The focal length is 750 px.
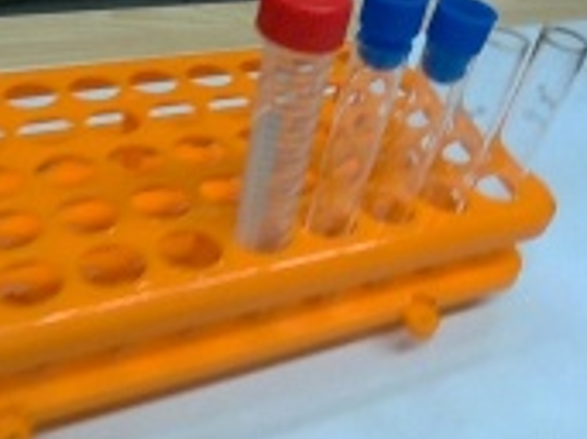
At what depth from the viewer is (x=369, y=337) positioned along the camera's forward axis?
261 millimetres

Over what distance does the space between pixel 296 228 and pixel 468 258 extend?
72 millimetres

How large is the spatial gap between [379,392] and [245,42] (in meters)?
0.28

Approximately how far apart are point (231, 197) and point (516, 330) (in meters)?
0.12

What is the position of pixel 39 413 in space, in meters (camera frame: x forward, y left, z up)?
(0.194, 0.068, -0.052)

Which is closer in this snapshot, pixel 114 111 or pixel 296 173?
pixel 296 173

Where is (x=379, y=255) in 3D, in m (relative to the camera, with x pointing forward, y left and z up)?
(0.229, -0.026, -0.011)

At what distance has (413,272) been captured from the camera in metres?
0.25

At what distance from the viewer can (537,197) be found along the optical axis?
261 mm

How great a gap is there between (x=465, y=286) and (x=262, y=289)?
0.280 ft

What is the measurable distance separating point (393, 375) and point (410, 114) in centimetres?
8.9

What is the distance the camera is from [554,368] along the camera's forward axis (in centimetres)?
26.6

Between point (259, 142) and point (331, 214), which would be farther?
point (331, 214)

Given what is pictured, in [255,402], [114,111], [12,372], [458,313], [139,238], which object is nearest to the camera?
[12,372]

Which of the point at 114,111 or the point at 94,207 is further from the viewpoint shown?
the point at 114,111

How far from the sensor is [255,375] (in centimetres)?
23.9

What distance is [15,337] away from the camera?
0.18 metres

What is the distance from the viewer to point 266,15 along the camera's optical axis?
170 millimetres

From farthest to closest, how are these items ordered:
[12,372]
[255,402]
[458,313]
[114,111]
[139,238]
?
[458,313] → [114,111] → [255,402] → [139,238] → [12,372]

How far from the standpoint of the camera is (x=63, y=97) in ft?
0.84

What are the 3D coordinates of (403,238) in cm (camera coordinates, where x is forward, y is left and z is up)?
(23.1, -3.3, -0.6)

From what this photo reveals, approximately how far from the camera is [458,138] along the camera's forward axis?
24.1 centimetres
